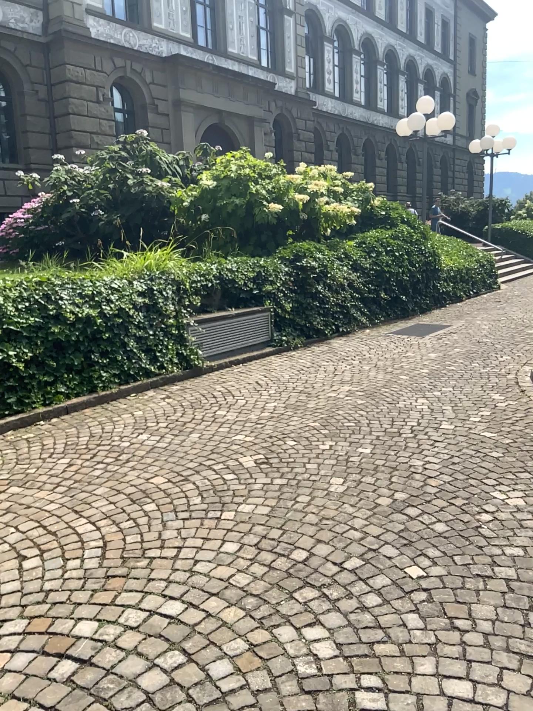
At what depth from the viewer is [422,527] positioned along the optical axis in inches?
121

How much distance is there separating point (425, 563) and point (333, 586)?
0.46 metres

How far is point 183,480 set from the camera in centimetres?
384

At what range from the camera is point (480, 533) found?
2.98 metres

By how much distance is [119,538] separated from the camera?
3049 mm

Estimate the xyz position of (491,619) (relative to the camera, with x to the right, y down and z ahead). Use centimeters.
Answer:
(90, 108, 234)

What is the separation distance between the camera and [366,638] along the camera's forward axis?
226 centimetres

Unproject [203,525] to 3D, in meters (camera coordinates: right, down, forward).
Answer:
(-0.34, 0.96, 3.19)

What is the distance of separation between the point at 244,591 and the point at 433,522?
3.69 ft

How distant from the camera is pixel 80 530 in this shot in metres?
3.15

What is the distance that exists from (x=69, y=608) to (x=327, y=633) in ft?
3.54

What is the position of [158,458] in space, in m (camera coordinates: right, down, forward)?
(-0.78, 0.81, 4.31)

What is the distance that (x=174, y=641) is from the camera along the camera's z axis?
2.27 metres

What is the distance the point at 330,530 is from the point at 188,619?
0.96 m

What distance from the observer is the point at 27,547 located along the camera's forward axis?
2975mm

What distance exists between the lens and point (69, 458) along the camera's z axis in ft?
14.4
